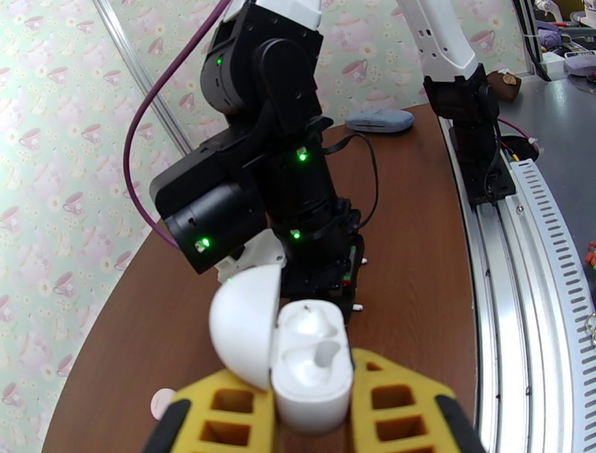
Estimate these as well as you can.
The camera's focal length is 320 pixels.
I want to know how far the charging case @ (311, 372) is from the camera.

Close to 6.8 centimeters.

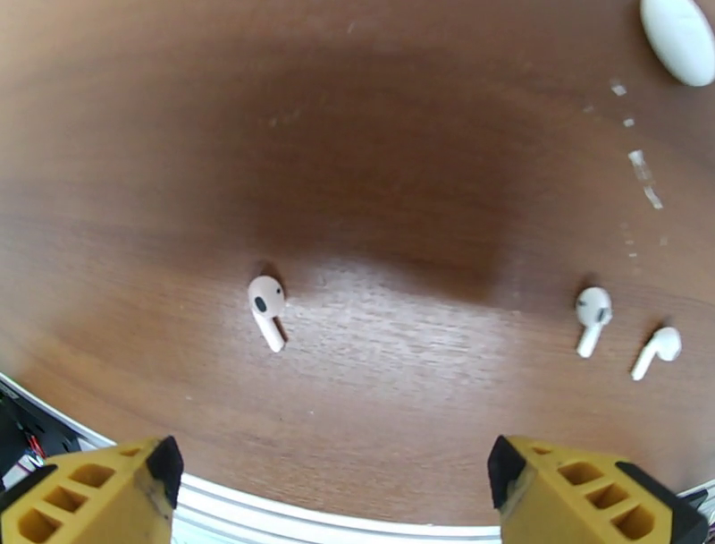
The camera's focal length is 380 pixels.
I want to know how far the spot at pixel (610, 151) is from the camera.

Close to 11.1 centimeters.

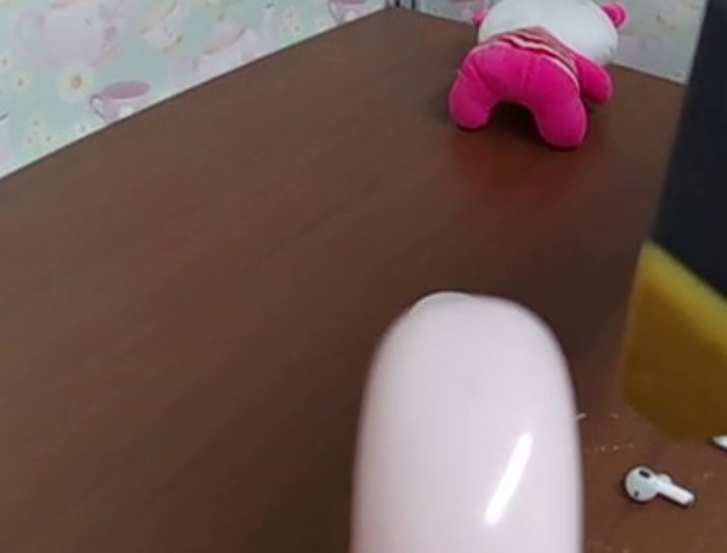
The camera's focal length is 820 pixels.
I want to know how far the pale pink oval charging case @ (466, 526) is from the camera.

Close to 6.2 centimeters.

